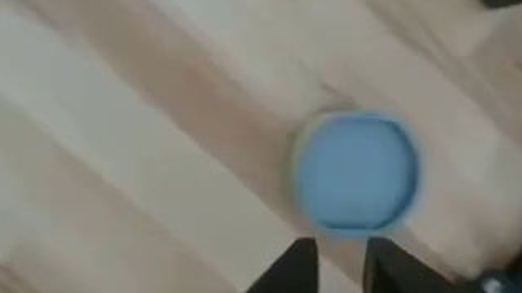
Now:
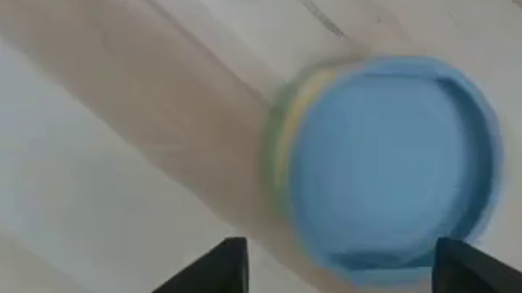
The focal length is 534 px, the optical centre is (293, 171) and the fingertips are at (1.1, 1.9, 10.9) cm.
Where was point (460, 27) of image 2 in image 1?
[406, 86]
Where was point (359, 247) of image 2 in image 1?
[336, 215]
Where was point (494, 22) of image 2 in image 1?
[428, 83]
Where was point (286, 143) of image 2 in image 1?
[297, 155]
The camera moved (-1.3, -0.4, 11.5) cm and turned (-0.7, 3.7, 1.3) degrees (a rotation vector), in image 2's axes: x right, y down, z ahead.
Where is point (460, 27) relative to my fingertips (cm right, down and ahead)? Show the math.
In image 1: (406, 86)
Lens distortion: small
Without the rotation = (406, 86) rotated by (0.7, -3.7, -1.3) degrees = (369, 78)
Shift in x = 369 − 460 = -91 px
Pixels from centre = 369 − 293 = 76 px
Depth = (focal length × move right − pixels from centre × move ahead) ÷ shift = (534 × (-1.3) − 76 × 11.5) ÷ (-91) = (-694.2 − 874) ÷ (-91) = -1568.2 ÷ (-91) = 17.2 cm
Right of the camera = (x − centre x) × depth ÷ focal length = (460 − 293) × 17.2 ÷ 534 = 5.4 cm
Down from the camera = (y − centre y) × depth ÷ focal length = (27 − 171) × 17.2 ÷ 534 = -4.6 cm
From the fingertips = (right, down, depth) − fingertips = (5.4, -4.6, 17.2) − (1.1, 1.9, 10.9) = (4.3, -6.5, 6.3) cm
Between the fingers? no
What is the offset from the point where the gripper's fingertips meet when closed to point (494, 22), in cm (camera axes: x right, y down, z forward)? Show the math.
In image 1: (428, 83)
Lens distortion: small
Without the rotation = (428, 83) rotated by (0.7, -3.7, -1.3) degrees = (390, 75)
Shift in x = 390 − 494 = -104 px
Pixels from centre = 390 − 293 = 97 px
Depth = (focal length × move right − pixels from centre × move ahead) ÷ shift = (534 × (-1.3) − 97 × 11.5) ÷ (-104) = (-694.2 − 1115.5) ÷ (-104) = -1809.7 ÷ (-104) = 17.4 cm
Right of the camera = (x − centre x) × depth ÷ focal length = (494 − 293) × 17.4 ÷ 534 = 6.5 cm
Down from the camera = (y − centre y) × depth ÷ focal length = (22 − 171) × 17.4 ÷ 534 = -4.9 cm
From the fingertips = (right, down, depth) − fingertips = (6.5, -4.9, 17.4) − (1.1, 1.9, 10.9) = (5.4, -6.8, 6.5) cm
Between the fingers? no
